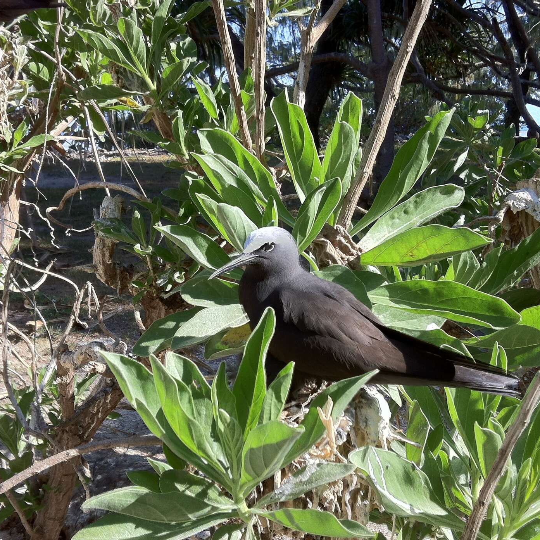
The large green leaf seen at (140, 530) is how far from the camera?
25.5 inches
